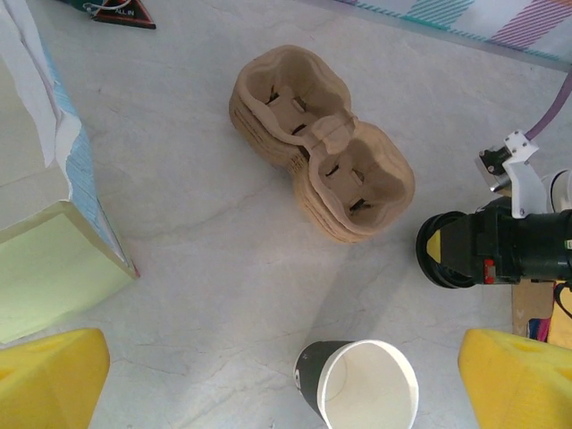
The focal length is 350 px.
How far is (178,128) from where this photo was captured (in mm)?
400

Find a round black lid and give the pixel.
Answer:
(423, 253)

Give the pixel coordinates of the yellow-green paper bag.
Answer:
(45,268)

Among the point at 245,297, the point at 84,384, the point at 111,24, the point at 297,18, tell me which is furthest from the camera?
the point at 297,18

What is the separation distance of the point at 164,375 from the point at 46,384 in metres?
0.30

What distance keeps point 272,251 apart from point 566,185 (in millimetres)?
320

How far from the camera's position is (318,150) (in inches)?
13.36

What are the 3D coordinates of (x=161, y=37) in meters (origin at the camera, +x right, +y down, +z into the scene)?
(-0.144, -0.215, 0.419)

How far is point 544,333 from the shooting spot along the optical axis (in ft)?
1.41

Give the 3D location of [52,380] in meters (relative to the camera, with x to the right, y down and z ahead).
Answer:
(-0.048, 0.034, 0.072)

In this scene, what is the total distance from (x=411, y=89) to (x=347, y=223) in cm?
30.4

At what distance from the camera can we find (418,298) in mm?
442

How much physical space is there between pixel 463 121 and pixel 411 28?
6.89 inches

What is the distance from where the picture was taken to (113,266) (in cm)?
20.8

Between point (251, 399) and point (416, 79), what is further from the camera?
point (416, 79)

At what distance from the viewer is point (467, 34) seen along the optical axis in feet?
1.98

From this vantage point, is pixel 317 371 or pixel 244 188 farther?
pixel 244 188

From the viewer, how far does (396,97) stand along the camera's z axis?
0.51 metres

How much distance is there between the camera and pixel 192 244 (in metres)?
0.38
